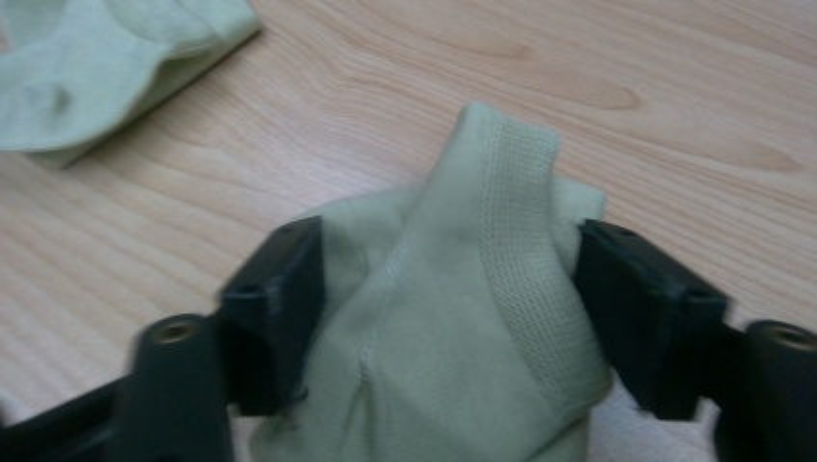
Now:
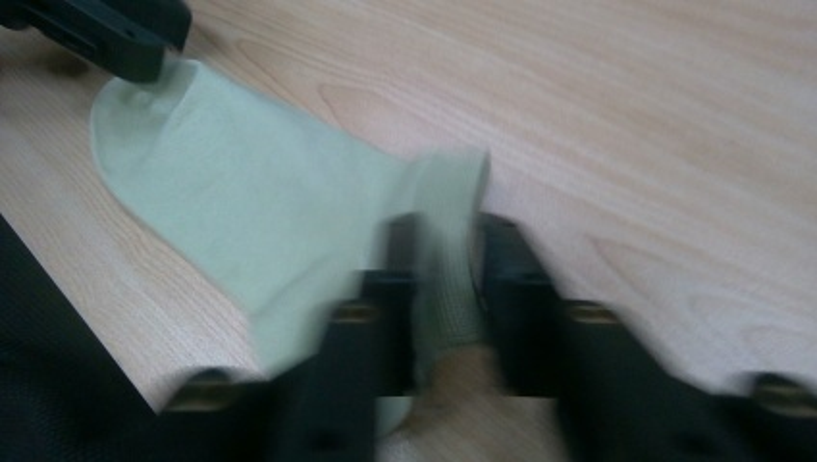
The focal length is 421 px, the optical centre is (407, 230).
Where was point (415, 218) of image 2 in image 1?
moved
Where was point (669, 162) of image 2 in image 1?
out of view
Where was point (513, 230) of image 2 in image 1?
on the gripper
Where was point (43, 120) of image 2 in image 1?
out of view
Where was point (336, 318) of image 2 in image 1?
on the gripper
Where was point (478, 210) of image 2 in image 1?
moved
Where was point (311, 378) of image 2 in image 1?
on the gripper
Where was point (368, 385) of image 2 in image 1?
on the gripper
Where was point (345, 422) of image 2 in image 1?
on the gripper
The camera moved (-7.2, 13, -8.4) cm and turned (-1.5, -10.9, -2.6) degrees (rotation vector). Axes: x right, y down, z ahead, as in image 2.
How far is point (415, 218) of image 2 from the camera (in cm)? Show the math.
In image 1: it moved, so can't triangulate
Depth ≈ 10.0 cm
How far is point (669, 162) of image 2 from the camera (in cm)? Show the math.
In image 1: out of view, so can't triangulate
Depth ≈ 14.4 cm
